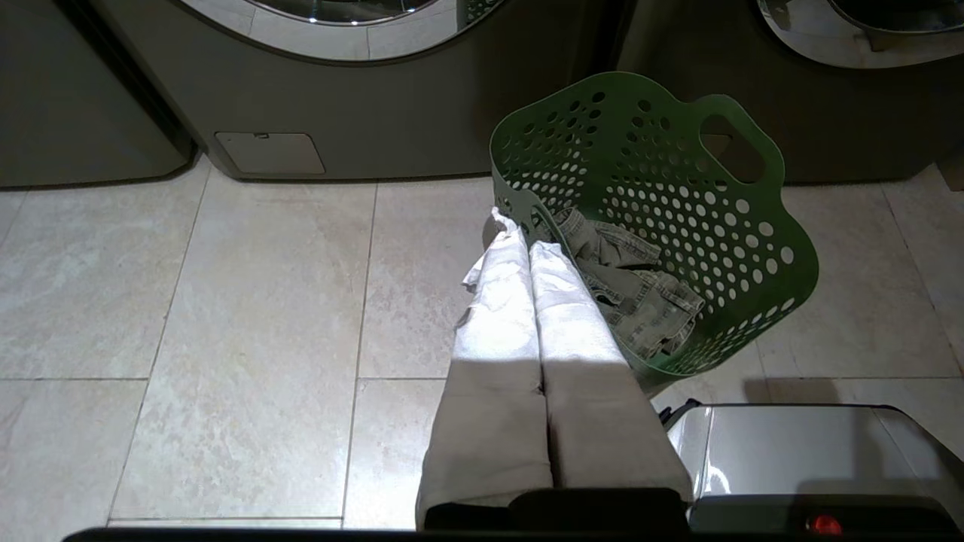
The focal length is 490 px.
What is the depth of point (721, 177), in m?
0.617
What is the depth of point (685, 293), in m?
0.752
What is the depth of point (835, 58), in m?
0.657
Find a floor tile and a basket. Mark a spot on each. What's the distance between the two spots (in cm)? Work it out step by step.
Floor tile: at (239, 452), depth ≈ 72.7 cm
Basket: at (600, 151), depth ≈ 77.2 cm
Offset across the image ≈ 72.3 cm
Depth offset = 77.2 − 72.7 = 4.5 cm
Distance = √(offset across the image² + depth offset²) = √(72.3² + 4.5²) = 72.4 cm
